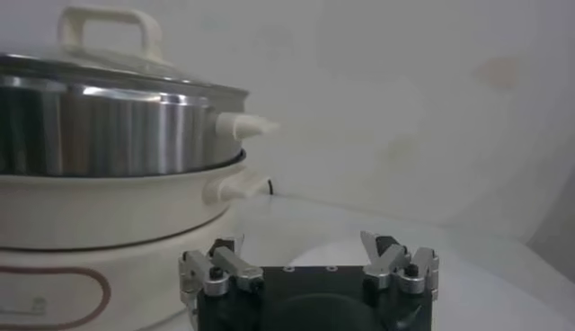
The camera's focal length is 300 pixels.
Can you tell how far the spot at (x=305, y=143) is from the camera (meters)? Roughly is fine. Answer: About 0.66 metres.
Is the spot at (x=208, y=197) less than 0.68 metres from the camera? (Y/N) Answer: Y.
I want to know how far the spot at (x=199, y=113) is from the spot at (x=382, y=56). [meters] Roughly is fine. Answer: About 0.47 metres.
